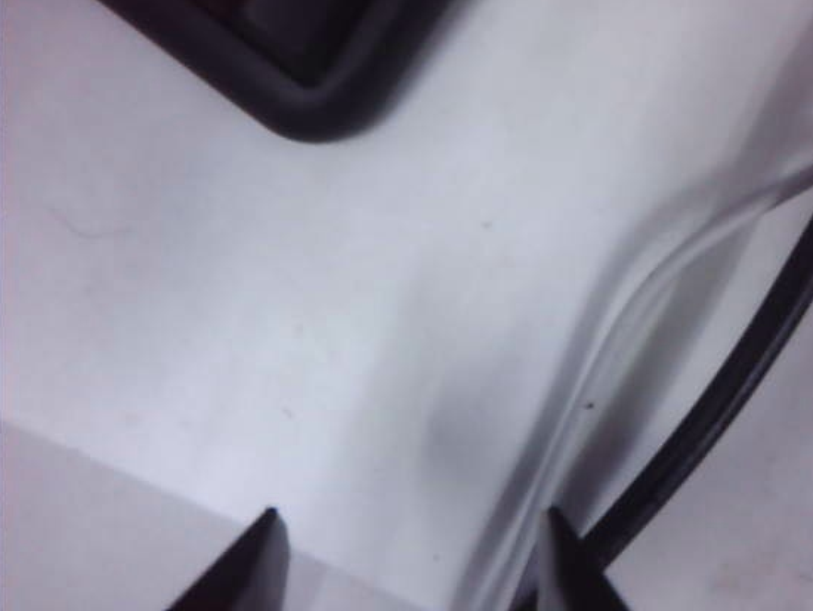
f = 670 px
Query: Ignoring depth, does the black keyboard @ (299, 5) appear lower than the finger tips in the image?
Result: No.
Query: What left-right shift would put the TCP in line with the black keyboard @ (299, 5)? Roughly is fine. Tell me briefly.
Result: For the black keyboard @ (299, 5): 2 cm left.
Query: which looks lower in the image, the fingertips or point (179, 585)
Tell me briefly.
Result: In the image, point (179, 585) appears lower than the fingertips.
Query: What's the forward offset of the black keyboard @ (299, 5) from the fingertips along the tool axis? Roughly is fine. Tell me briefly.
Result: That'd be 6 cm.
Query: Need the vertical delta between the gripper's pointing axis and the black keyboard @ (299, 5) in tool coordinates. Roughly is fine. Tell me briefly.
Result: Estimate: 6 cm up.
